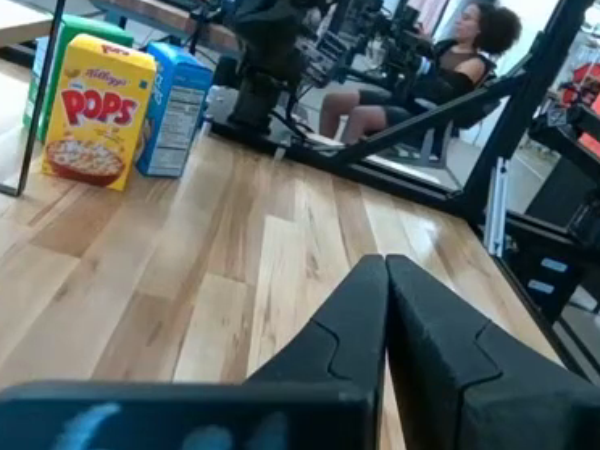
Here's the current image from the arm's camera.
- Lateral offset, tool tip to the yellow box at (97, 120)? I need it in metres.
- Estimate: 0.225 m to the left.
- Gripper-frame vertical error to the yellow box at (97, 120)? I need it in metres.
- Move 0.043 m down.
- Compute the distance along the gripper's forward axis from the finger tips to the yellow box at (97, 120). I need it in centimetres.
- Still 35.1 cm.
